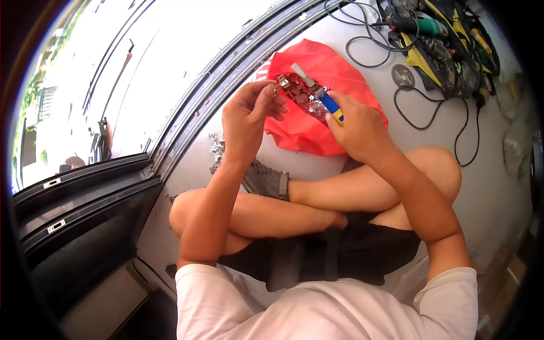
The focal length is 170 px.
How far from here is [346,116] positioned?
9.76 inches

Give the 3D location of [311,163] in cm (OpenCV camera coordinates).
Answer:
(10.2, -3.5, 53.6)

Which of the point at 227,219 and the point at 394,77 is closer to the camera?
the point at 227,219

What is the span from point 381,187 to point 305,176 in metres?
0.263

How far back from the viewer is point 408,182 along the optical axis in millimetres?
216

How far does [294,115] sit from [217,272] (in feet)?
1.303

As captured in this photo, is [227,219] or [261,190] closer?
[227,219]

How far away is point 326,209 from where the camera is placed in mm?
439

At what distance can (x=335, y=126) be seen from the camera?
0.267 m

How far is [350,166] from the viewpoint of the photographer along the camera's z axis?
449mm

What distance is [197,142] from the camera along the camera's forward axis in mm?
578

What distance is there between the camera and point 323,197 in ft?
1.397

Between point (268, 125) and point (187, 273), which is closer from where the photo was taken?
point (187, 273)

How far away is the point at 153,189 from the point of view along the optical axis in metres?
0.604

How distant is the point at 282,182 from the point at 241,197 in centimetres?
11.6

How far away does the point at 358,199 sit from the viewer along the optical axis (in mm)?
365

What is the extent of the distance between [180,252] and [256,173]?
0.275 m

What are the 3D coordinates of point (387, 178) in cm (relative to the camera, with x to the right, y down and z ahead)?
(17.7, 0.5, 24.3)

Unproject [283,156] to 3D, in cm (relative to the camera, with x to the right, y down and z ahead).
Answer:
(1.5, -5.8, 54.0)

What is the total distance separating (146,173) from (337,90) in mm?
767

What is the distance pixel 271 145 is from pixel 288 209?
208mm
